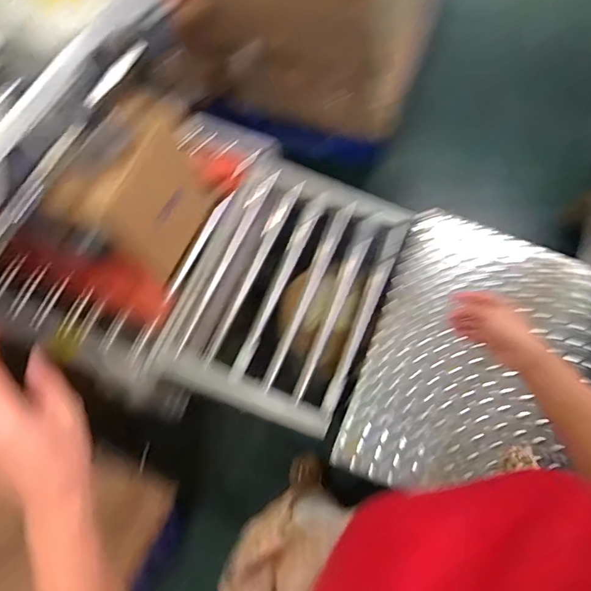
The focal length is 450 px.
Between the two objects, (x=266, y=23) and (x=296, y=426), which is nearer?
(x=296, y=426)

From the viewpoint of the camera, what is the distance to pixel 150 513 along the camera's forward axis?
3.504ft

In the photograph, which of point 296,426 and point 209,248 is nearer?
point 296,426

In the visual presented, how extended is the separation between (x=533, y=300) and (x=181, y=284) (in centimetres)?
87.9

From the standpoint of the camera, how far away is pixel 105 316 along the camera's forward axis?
1.024 meters

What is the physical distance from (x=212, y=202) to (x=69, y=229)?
1.293ft

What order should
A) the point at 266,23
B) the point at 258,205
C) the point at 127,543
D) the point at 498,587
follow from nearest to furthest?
the point at 498,587 < the point at 127,543 < the point at 258,205 < the point at 266,23

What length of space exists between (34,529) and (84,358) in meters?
0.726

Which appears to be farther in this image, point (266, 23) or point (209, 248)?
point (266, 23)

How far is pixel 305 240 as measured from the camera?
1166 mm

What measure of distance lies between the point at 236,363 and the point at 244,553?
46.5 centimetres

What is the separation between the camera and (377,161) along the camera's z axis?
231.8 cm

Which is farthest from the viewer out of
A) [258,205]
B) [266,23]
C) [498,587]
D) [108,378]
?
[266,23]

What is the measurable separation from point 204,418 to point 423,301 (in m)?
0.912

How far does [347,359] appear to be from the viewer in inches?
41.01

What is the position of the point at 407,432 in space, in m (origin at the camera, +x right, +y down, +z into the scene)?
(0.247, 0.303, 0.974)

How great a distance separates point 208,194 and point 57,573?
89.3cm

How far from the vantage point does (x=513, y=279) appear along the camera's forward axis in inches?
44.62

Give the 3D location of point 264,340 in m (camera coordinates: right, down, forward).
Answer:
(-0.072, 0.108, 1.059)

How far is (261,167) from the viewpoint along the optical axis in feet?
3.789

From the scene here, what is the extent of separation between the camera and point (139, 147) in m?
0.835

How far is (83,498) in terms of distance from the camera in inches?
14.80

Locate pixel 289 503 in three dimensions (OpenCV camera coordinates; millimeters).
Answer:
(-8, 319, 683)
